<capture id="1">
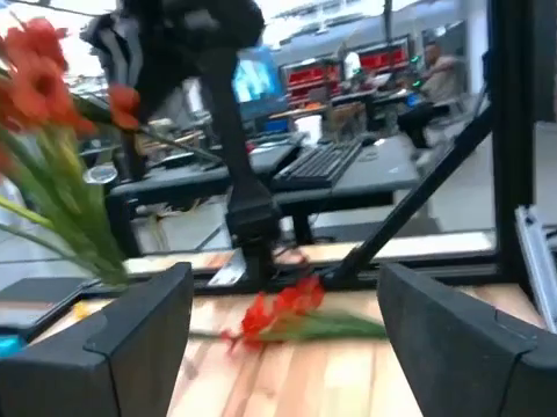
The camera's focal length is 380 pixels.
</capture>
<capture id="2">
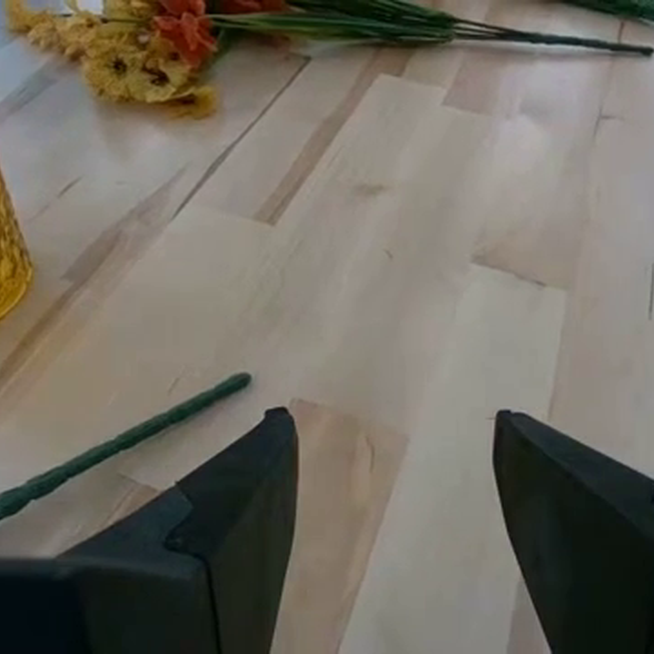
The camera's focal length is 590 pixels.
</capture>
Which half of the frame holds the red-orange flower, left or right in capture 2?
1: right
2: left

2: left

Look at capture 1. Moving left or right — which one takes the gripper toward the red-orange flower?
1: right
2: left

2: left

